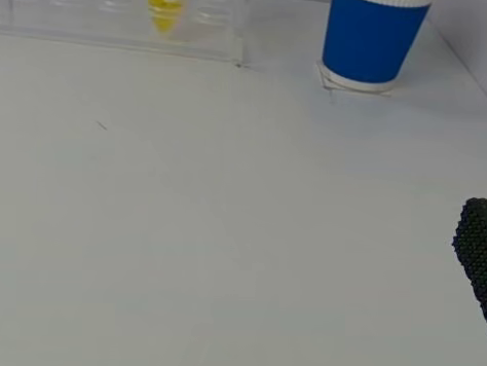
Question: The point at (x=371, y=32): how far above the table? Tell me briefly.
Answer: It's 4.6 centimetres up.

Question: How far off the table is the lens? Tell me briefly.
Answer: It's 21.1 centimetres up.

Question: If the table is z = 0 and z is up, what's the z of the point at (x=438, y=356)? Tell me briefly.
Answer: Its height is 0.0 centimetres.

